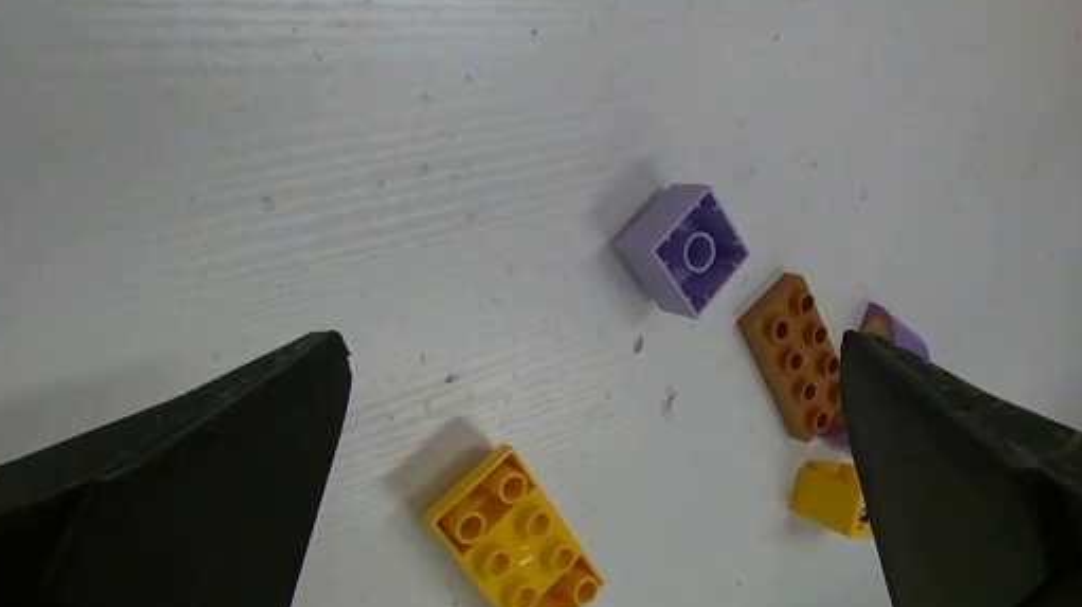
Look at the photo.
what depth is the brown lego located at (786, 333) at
The brown lego located at (786, 333) sits about 31.4 cm away.
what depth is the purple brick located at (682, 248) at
The purple brick located at (682, 248) sits about 26.8 cm away.
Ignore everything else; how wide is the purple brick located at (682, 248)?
Probably around 3.7 cm.
